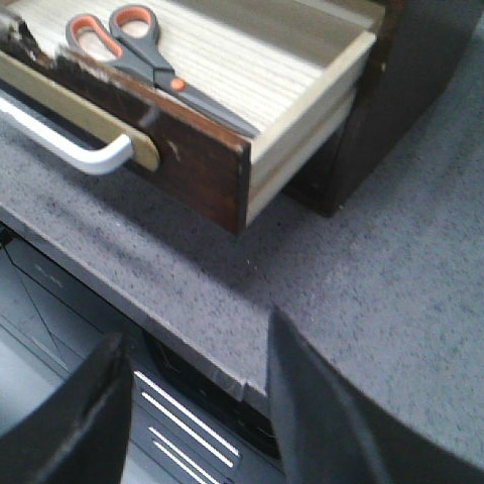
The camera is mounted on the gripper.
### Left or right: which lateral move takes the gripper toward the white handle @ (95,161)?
Left

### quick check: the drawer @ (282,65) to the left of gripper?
No

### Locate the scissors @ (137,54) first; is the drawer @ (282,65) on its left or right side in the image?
Right

